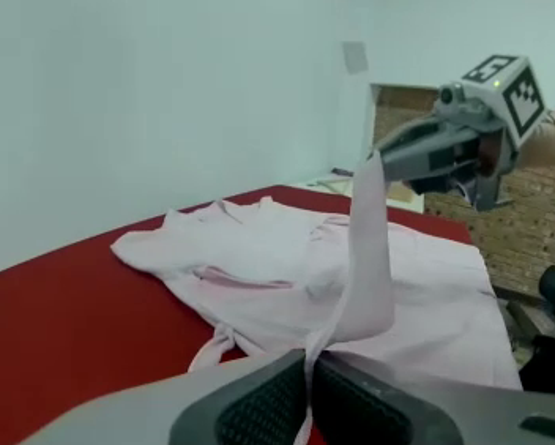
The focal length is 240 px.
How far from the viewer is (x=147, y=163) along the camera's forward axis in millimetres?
583

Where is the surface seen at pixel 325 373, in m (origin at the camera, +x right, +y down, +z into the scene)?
(0.019, 0.063, 0.088)

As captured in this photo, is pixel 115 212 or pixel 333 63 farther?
pixel 333 63

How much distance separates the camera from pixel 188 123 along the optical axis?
656 millimetres

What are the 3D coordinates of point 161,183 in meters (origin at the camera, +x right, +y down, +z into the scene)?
(-0.318, -0.107, 0.629)

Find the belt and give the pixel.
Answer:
(369, 248)

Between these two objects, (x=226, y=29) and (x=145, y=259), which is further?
(x=226, y=29)

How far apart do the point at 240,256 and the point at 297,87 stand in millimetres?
955

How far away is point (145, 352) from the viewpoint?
0.22 meters

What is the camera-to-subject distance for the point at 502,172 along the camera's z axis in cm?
17.9

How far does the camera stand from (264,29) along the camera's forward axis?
2.571 feet

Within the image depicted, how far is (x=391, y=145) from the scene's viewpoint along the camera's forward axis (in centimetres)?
21.9

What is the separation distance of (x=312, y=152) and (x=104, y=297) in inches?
47.22

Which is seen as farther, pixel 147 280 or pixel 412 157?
pixel 147 280

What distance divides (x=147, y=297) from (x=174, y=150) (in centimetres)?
46.0

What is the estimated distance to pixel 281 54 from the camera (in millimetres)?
902

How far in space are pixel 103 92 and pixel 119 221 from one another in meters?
0.30

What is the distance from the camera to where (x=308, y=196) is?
35.07 inches
